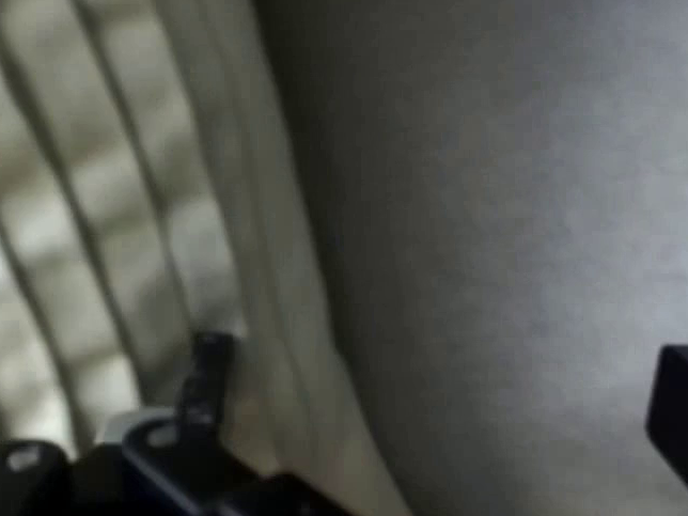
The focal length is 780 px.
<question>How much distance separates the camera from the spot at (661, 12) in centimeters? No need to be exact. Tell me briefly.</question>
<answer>19 centimetres or so.</answer>
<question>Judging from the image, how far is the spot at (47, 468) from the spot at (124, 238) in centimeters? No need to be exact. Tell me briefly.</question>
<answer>About 5 centimetres apart.</answer>
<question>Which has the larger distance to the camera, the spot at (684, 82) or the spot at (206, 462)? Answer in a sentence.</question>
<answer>The spot at (684, 82) is more distant.</answer>
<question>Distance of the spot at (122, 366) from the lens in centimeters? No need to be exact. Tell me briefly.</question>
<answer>Roughly 14 centimetres.</answer>
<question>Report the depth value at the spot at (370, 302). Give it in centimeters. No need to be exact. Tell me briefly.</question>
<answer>Close to 26 centimetres.</answer>
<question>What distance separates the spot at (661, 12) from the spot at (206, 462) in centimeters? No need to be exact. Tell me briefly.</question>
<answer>Straight line: 15 centimetres.</answer>
